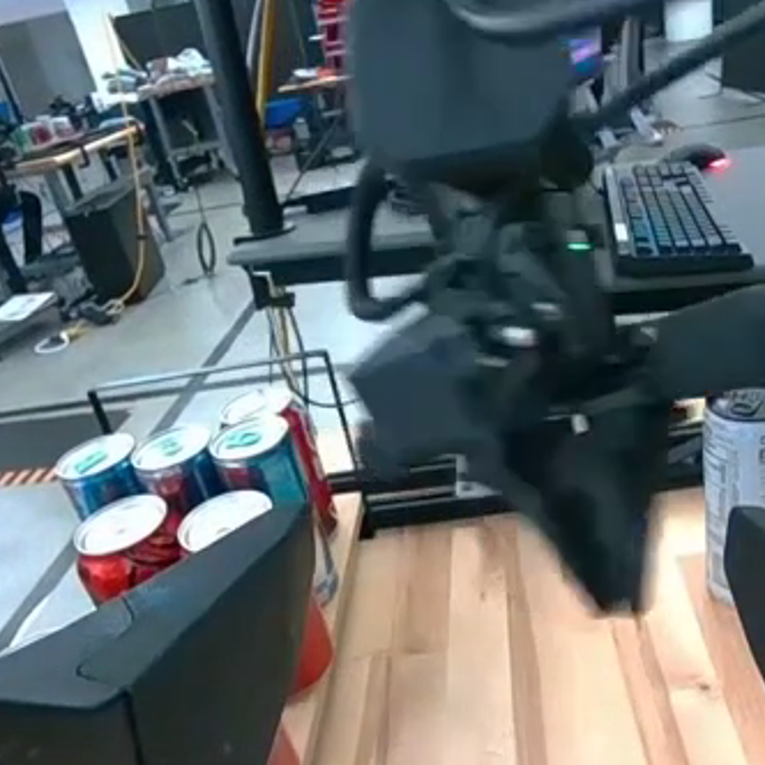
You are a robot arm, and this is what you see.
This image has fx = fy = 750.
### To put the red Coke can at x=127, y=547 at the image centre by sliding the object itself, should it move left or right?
right

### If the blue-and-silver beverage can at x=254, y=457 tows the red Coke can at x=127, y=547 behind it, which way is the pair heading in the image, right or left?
right

